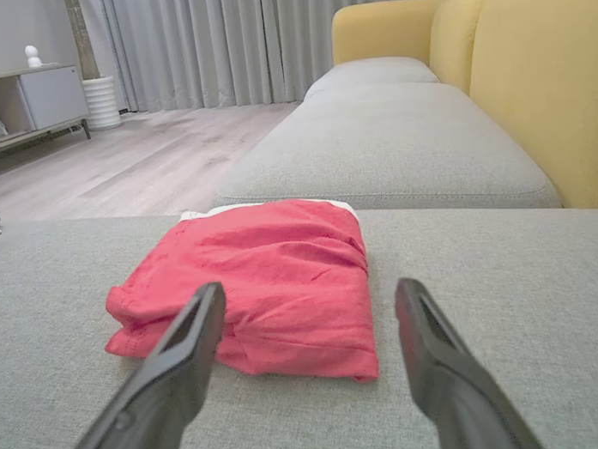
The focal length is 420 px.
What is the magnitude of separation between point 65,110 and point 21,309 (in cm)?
288.1

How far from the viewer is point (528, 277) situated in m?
0.313

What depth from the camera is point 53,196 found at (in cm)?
190.4

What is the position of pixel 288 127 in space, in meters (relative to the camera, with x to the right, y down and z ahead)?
(-0.023, -0.222, 1.000)

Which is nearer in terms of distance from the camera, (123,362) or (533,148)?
(123,362)

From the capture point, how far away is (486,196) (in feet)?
2.005

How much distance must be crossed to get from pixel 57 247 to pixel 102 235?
0.046m

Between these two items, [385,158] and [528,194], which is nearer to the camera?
[528,194]

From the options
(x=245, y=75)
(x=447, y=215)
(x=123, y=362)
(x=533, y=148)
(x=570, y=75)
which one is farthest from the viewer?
(x=245, y=75)

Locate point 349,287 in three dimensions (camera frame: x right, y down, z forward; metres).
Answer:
(0.031, 0.039, 0.259)

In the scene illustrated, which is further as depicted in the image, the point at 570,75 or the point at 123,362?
the point at 570,75

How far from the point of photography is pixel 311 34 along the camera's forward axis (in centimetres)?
352.1

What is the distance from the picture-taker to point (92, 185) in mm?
1996

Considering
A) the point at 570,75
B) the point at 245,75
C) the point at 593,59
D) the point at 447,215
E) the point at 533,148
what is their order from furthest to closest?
the point at 245,75 > the point at 533,148 > the point at 570,75 > the point at 593,59 > the point at 447,215

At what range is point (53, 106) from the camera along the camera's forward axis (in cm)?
268.9

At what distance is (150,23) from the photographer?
3.685 m

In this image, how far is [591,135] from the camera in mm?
589

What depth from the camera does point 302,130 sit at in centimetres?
93.7

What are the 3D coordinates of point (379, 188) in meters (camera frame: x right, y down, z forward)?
(0.122, -0.054, 0.644)

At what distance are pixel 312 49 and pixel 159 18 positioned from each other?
4.299ft

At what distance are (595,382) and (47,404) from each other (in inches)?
12.18

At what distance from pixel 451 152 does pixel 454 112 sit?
34.7 cm

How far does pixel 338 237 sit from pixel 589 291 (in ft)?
0.600
